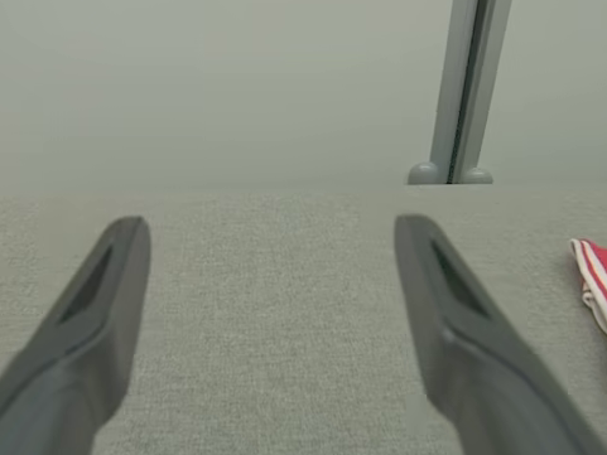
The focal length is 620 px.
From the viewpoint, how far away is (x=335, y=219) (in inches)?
17.24

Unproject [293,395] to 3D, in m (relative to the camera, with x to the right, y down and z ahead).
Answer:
(-0.005, 0.077, 0.288)

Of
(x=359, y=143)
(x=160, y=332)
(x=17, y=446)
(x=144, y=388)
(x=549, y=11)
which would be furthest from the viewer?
(x=359, y=143)

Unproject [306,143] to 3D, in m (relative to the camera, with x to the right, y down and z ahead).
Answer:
(0.003, -0.109, 0.791)

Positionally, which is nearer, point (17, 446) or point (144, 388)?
point (17, 446)

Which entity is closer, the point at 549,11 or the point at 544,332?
the point at 544,332

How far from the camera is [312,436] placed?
0.27 meters

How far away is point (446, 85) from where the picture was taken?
30.17 inches

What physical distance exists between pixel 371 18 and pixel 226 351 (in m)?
0.52

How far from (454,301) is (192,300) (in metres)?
0.28

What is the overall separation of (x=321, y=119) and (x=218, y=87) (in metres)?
0.13

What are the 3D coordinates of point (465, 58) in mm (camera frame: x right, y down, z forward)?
(197, -207, 750)

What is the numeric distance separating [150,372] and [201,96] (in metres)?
0.51

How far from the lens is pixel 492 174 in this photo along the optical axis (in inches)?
32.34

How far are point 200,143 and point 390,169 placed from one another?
25.2 cm

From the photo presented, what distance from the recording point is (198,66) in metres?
0.73

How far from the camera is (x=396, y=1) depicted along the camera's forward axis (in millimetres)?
706

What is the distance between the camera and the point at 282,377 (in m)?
0.30

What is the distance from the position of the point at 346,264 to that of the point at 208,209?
0.12m

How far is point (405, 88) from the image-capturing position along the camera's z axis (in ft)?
2.50

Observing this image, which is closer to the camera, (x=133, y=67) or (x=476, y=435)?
(x=476, y=435)

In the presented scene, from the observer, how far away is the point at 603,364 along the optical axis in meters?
0.31

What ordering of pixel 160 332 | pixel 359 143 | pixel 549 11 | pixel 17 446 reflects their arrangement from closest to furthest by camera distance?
pixel 17 446 → pixel 160 332 → pixel 549 11 → pixel 359 143
